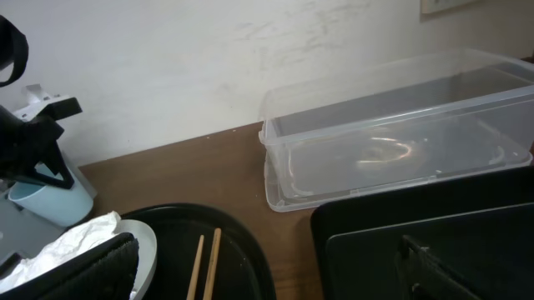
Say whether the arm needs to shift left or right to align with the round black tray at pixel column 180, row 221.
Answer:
left
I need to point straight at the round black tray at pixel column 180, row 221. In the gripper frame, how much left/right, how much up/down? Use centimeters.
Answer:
left by 12.0; down by 17.9
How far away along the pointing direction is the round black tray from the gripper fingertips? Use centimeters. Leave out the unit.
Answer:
23.1
